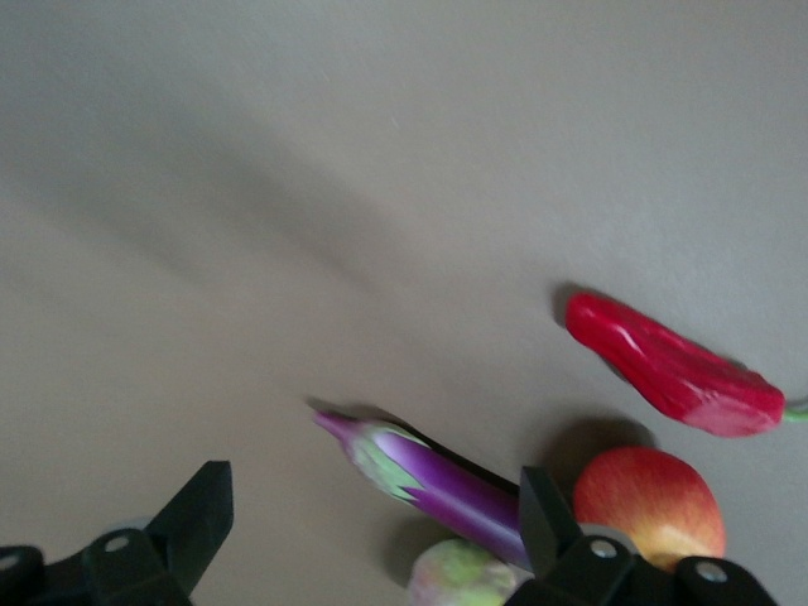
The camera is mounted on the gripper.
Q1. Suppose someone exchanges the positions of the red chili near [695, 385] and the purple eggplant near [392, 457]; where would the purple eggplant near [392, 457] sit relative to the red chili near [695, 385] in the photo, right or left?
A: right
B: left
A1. A

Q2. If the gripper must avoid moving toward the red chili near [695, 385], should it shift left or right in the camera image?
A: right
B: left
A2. B

